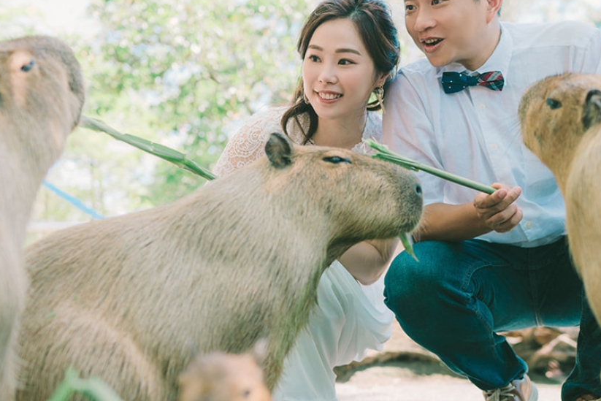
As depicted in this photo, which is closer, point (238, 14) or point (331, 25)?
point (331, 25)

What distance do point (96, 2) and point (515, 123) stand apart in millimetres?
10429

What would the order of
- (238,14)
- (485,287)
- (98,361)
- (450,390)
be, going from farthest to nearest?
(238,14), (450,390), (485,287), (98,361)

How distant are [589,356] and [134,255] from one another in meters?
2.34

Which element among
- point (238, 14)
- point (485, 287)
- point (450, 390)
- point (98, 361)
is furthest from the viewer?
point (238, 14)

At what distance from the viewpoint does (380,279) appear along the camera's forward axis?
14.2ft

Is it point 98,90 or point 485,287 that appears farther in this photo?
point 98,90

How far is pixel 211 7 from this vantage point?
11.9 m

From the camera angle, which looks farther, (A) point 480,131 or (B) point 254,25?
(B) point 254,25

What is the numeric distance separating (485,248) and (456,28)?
1111mm

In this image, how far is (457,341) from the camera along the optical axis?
11.6 ft

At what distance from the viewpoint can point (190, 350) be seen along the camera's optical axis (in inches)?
80.3

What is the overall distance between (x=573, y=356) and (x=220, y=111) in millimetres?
6735

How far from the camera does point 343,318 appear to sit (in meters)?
3.92

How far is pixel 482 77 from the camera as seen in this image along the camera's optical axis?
3628mm

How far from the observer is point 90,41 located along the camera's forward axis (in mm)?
13723

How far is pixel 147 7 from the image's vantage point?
1164cm

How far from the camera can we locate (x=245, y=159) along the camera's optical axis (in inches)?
151

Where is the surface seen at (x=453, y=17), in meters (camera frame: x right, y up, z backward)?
(0.75, 0.89, -3.49)

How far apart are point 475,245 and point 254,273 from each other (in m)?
1.80

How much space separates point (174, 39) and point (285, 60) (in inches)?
80.1

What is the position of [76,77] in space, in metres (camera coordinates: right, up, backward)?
(-0.65, 0.36, -2.05)

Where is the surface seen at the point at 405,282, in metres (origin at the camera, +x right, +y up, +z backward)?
(0.53, -0.41, -3.53)
